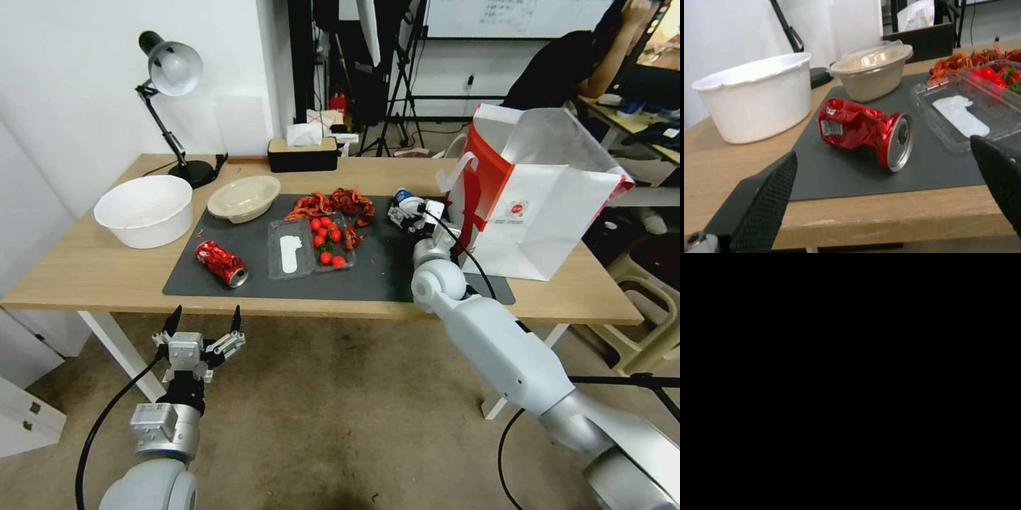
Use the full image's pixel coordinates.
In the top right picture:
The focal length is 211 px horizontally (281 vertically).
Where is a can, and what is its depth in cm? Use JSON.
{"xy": [865, 130], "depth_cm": 24.8}
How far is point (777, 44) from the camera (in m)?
0.80
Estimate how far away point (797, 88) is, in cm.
39.5
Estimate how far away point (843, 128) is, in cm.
27.5
